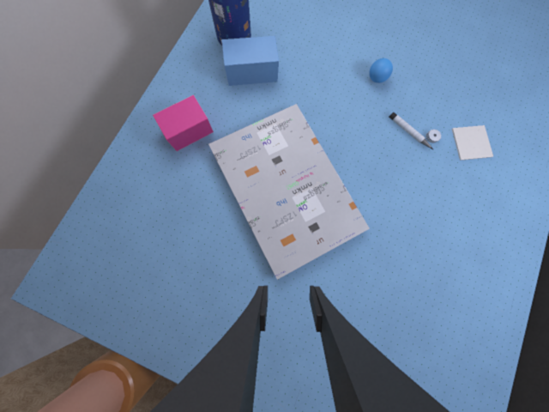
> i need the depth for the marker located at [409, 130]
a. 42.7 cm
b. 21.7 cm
a.
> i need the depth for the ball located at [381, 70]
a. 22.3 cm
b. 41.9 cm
b.
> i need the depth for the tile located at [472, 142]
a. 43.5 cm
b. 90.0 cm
a.
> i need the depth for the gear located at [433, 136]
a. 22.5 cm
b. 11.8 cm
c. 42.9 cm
c.
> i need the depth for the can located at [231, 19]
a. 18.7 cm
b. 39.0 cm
b.
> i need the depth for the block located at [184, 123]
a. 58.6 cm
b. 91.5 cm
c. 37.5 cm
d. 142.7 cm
c.
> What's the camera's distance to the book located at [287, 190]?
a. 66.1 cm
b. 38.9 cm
b.
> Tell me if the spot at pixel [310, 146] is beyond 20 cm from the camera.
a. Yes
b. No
a.
